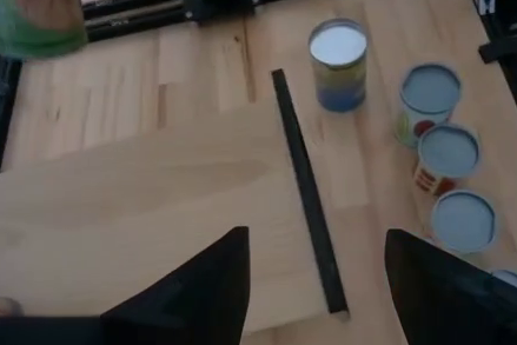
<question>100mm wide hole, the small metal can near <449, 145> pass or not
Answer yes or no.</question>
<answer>Yes.</answer>
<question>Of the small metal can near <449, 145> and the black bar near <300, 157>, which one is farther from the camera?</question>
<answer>The small metal can.</answer>
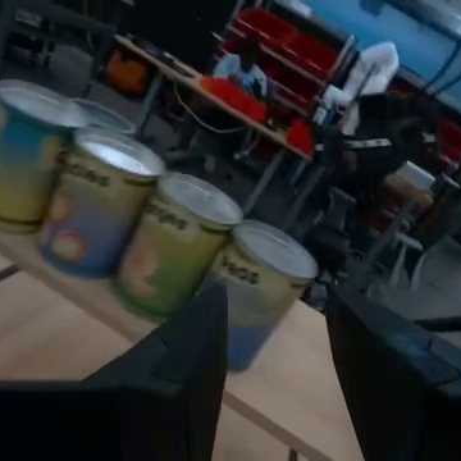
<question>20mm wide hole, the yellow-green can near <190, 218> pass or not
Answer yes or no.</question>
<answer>No.</answer>
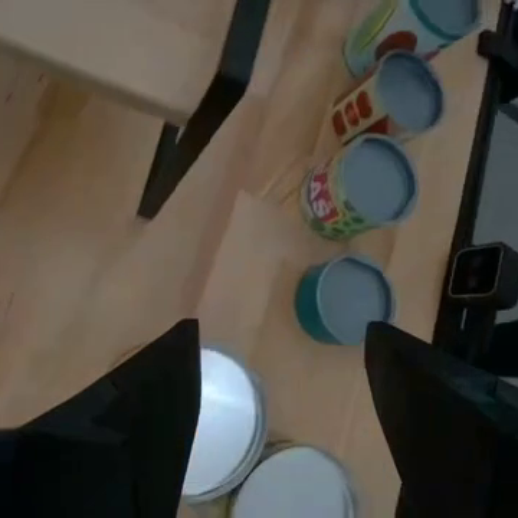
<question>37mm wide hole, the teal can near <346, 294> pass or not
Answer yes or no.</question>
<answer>No.</answer>
